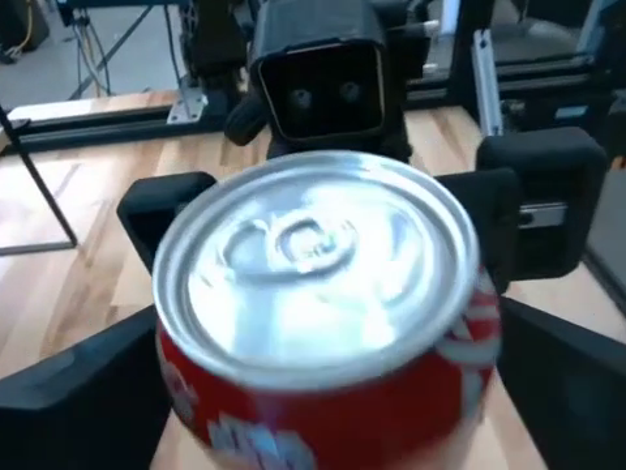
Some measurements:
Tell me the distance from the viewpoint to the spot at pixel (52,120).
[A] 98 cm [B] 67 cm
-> B
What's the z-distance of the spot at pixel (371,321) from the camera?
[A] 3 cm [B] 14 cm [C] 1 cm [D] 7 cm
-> D
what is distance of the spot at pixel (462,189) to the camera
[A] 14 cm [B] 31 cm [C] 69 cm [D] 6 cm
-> A
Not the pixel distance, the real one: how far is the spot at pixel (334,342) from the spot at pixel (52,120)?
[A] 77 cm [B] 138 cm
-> A
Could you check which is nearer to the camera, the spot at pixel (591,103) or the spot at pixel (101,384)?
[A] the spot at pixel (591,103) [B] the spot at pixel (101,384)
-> B
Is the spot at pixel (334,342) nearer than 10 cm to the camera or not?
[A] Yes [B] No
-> A
